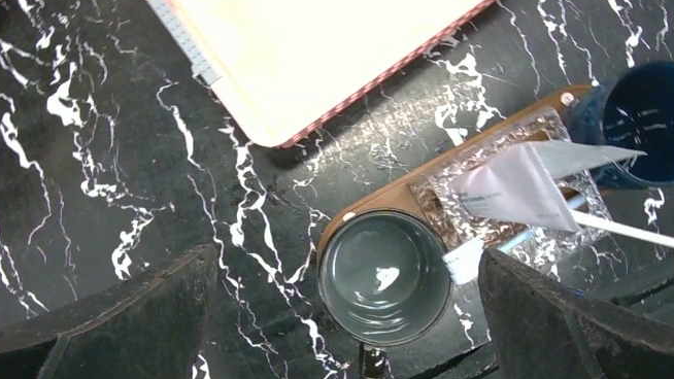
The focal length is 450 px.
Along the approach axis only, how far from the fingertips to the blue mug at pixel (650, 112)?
roughly 20.2 cm
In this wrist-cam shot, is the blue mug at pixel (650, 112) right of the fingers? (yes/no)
yes
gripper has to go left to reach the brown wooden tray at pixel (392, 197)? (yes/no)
no
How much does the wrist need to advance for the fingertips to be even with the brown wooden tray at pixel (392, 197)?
roughly 16.6 cm
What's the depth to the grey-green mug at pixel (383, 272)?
roughly 37.4 cm
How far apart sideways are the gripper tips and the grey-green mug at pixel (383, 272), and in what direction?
2.8 cm to the right
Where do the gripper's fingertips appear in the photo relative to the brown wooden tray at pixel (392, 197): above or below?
below
